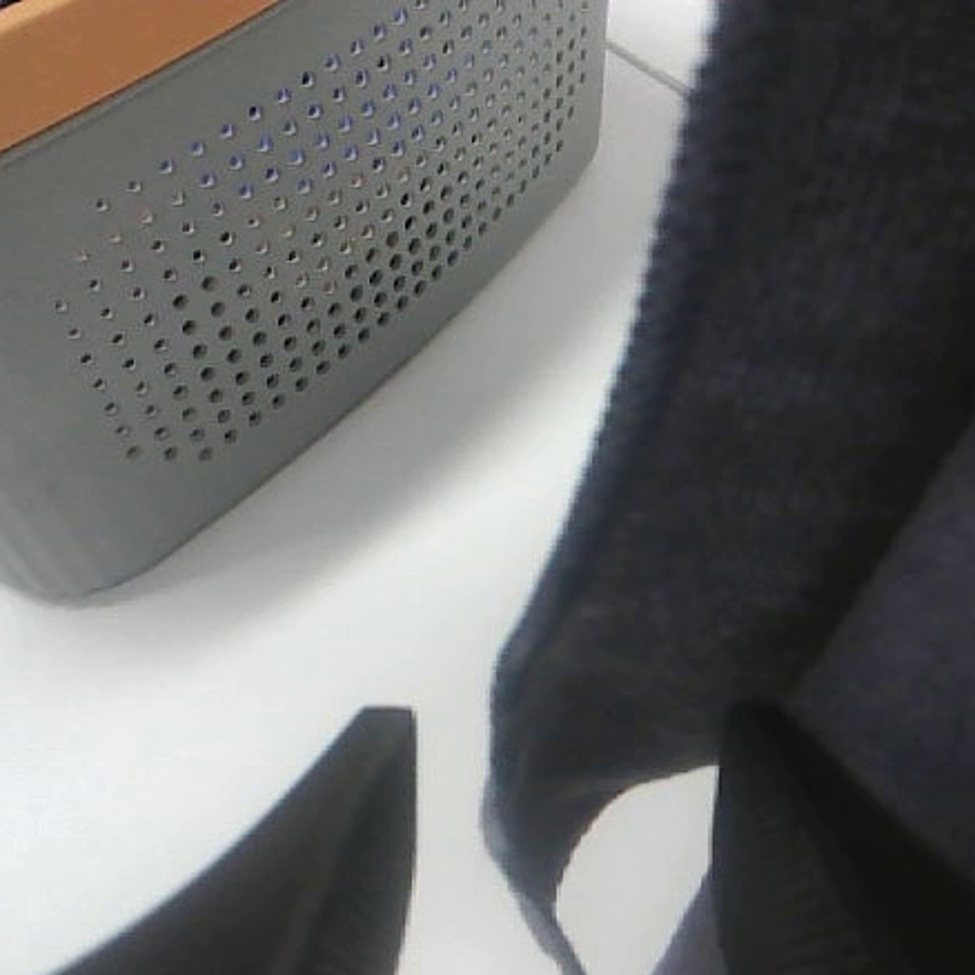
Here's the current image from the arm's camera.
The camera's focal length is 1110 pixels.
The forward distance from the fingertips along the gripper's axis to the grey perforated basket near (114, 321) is 20 centimeters.
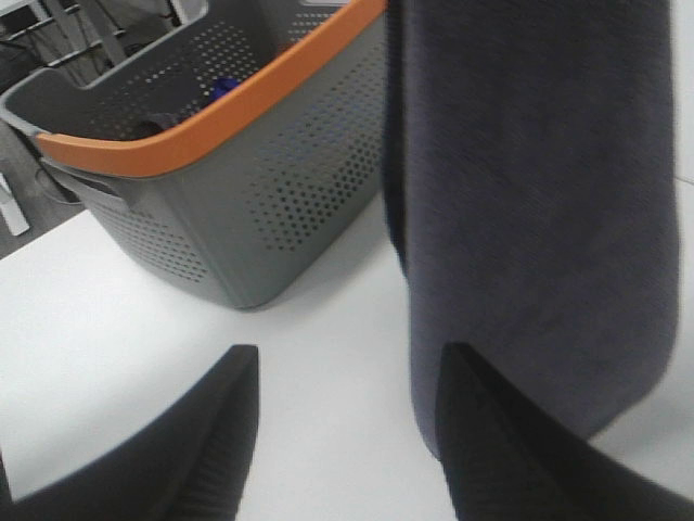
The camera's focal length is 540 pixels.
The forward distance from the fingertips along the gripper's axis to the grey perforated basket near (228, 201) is 29 centimeters.
